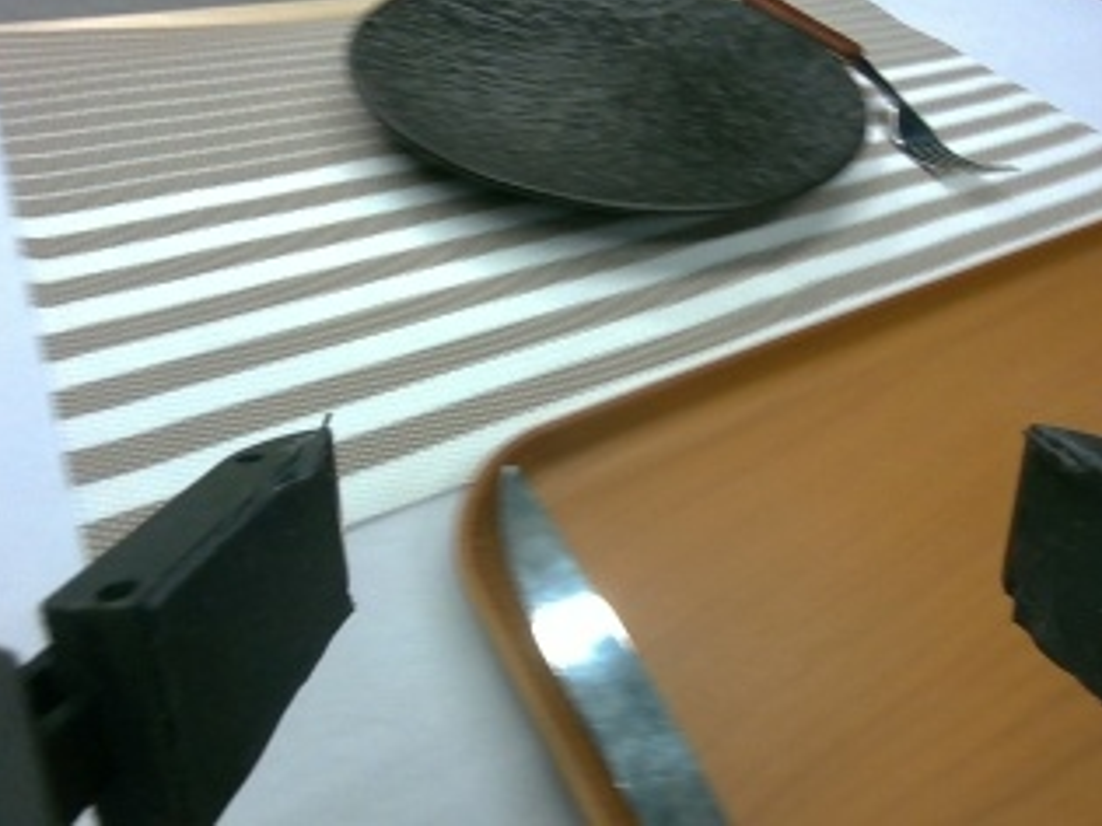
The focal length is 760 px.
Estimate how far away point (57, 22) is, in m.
0.327
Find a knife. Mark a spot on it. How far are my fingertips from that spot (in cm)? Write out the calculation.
Where the fingertips would meet: pixel (680, 456), depth ~ 11.4 cm
Knife: pixel (582, 642), depth ~ 15.6 cm
Ahead = object depth - fingertip depth = 15.6 - 11.4 = 4.2 cm
Right of the fingertips ~ -1.6 cm
Down from the fingertips ~ 4.1 cm
Total distance = sqrt(ahead**2 + right**2 + down**2) = sqrt(4.2**2 + (-1.6)**2 + 4.1**2) = 6.1 cm
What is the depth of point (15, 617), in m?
0.150
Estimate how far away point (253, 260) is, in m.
0.234
